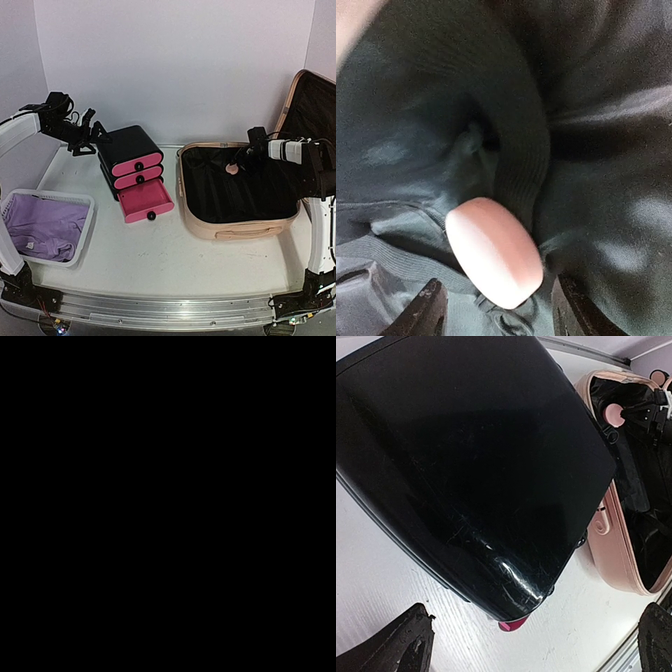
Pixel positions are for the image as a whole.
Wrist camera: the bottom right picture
I'm aiming for the black-and-pink drawer box at [456, 453]: left or right from here? left
Robot self-check: advance 3 centimeters in gripper direction; still short of the black-and-pink drawer box at [456, 453]? yes
quick one: wrist camera frame, up or down for the fingers to point at the black-and-pink drawer box at [456, 453] up
